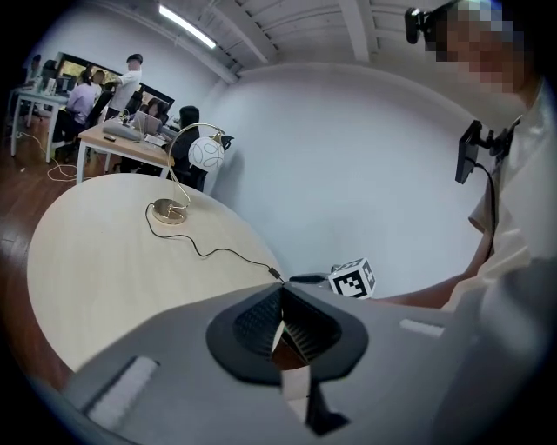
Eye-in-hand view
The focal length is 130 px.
What distance separates the point at (271,115) from the camera? I need it in cm. Reply in plain English. The point at (271,115) sits about 128.9 centimetres away.
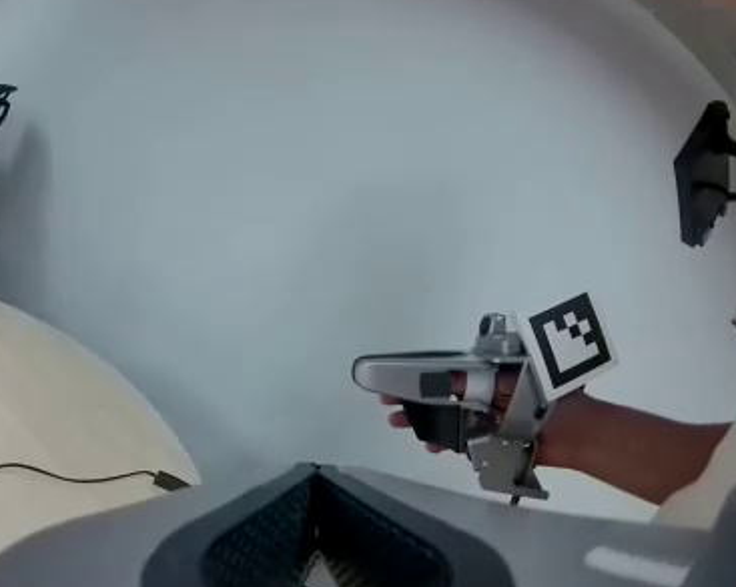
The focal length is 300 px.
What distance separates the point at (516,139) from the camera? I need it in cm. Reply in plain English. The point at (516,139) sits about 76.8 centimetres away.
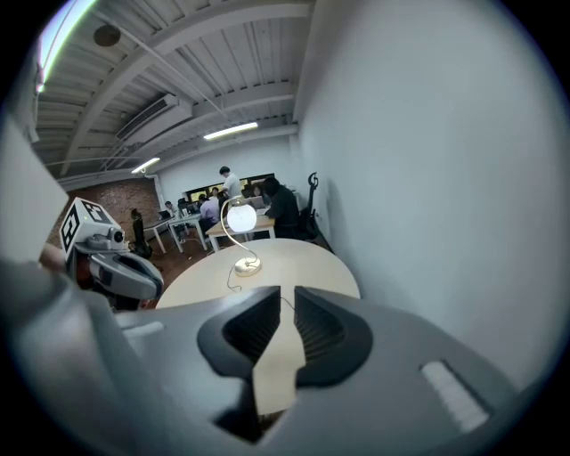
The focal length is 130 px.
What distance separates the point at (368,252) from the camera? I need it in cm. Reply in plain English. The point at (368,252) sits about 87.2 centimetres away.
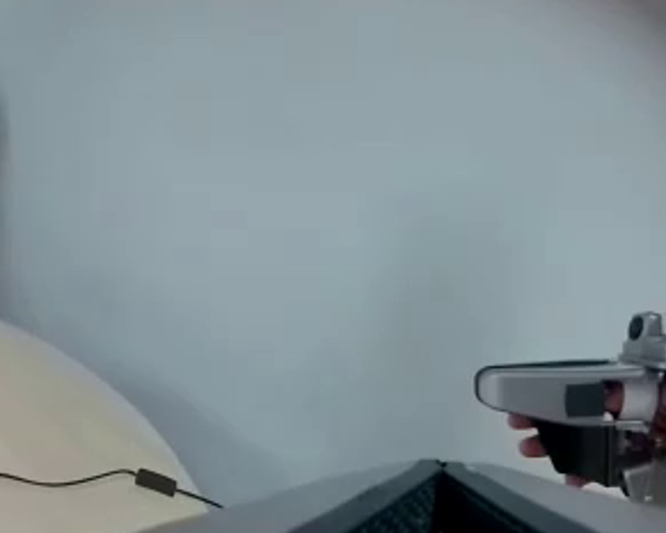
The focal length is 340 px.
What distance separates the point at (216,287) from the camera? I need it in cm. Reply in plain English. The point at (216,287) sits about 88.3 centimetres away.
